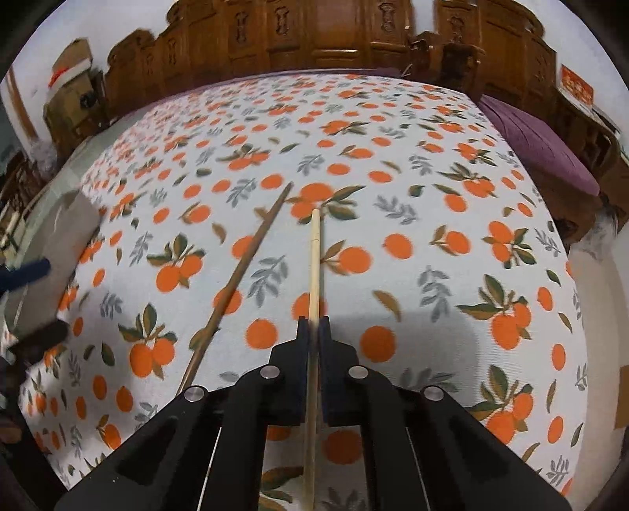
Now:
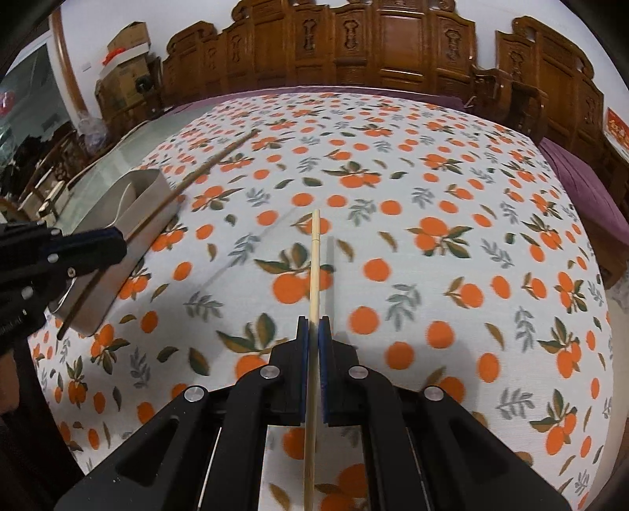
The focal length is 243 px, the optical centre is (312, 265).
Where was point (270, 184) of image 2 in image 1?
[169, 183]
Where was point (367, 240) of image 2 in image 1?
[240, 219]
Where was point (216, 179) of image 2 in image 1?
[130, 187]
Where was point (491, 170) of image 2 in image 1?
[406, 126]
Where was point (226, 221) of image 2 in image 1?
[132, 226]
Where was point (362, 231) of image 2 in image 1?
[237, 211]
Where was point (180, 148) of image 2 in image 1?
[110, 162]
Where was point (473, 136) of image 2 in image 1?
[392, 97]
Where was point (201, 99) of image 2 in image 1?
[142, 106]
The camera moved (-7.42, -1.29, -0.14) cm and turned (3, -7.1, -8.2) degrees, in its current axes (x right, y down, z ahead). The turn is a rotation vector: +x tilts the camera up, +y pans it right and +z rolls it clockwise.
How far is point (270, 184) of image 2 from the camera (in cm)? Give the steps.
In image 1: (169, 183)
Lens distortion: too large to triangulate
Depth by eye: about 25.9 cm
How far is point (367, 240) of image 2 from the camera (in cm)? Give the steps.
In image 1: (240, 219)
Lens distortion: small
Corrected for the turn = (240, 219) rotated by (-3, 7.1, 8.2) degrees = (278, 226)
Shift in x = 278 - 367 = -89 px
Pixels from centre = 278 - 312 = -34 px
Depth = (focal length * move right - pixels from centre * move ahead) / shift = (243 * (-7.42) - (-34) * (-0.14)) / (-89) = (-1803.06 - 4.76) / (-89) = -1807.82 / (-89) = 20.3 cm
